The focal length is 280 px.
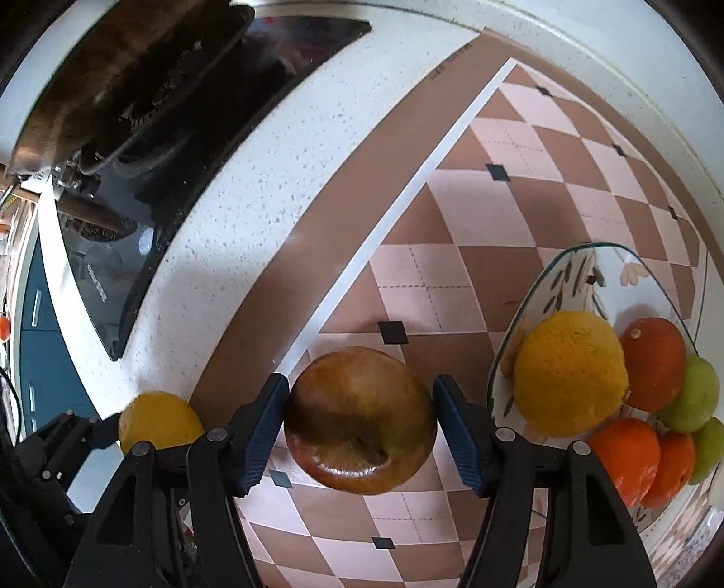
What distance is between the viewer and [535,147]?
15.0 cm

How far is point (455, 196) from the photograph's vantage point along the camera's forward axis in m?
0.16

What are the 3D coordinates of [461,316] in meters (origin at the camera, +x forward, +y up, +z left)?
(0.154, -0.005, -0.059)

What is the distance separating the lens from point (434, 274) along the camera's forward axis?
0.518 feet

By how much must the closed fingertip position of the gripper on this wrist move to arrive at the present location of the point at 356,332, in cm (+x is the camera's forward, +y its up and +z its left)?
(3.3, 2.2, 0.3)

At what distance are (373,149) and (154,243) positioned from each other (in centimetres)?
19.3

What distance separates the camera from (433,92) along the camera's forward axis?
163 mm

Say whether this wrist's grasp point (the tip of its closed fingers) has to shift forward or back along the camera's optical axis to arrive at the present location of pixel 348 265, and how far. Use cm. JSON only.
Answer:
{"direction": "forward", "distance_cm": 3.6}

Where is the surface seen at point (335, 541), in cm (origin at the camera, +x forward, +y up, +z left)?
(15.6, -17.7, 1.8)

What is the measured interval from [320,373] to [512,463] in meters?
0.08

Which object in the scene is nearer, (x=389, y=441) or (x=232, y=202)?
(x=389, y=441)

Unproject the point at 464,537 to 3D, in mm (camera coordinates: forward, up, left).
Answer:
(143, -170, -77)

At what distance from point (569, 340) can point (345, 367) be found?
0.10 metres

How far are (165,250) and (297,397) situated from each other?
180 mm

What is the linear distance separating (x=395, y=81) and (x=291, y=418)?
24.2 centimetres

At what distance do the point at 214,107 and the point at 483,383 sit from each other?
0.32 m

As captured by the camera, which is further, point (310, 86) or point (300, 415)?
point (310, 86)

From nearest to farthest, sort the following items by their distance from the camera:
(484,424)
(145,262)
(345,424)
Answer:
(484,424)
(345,424)
(145,262)

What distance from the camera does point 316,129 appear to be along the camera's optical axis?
0.572 feet

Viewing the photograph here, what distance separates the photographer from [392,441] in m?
0.10

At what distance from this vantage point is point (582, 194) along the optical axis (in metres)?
0.14

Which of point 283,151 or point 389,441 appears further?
point 283,151

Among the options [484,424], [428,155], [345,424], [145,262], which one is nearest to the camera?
[484,424]

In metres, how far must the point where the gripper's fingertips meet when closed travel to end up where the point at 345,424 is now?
0.03

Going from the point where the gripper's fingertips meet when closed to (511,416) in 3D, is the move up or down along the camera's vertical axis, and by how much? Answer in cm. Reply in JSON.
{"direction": "down", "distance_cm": 2.6}

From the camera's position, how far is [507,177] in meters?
0.15

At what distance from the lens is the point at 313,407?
10.4cm
